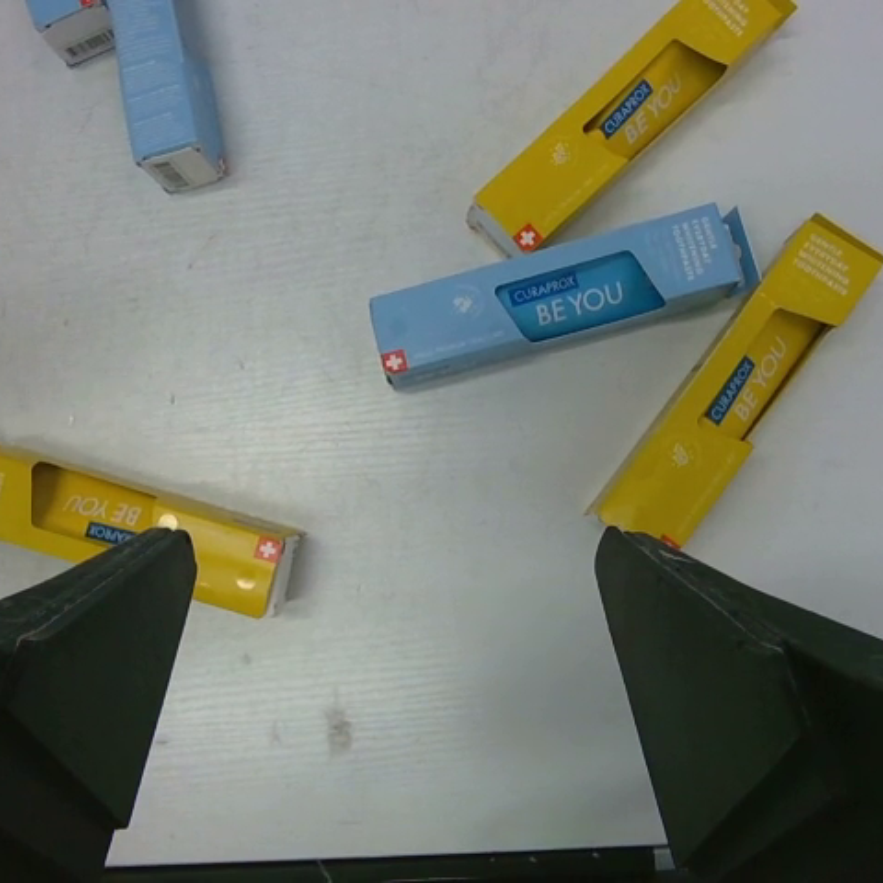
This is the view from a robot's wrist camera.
Q: Right or left: which direction should I push the yellow toothpaste carton at pixel column 21, row 497 to close its gap with the photo's centre line?
A: right
Q: Which way should the gripper drift, left or right, to bump into the yellow toothpaste carton at pixel column 21, row 497?
A: left
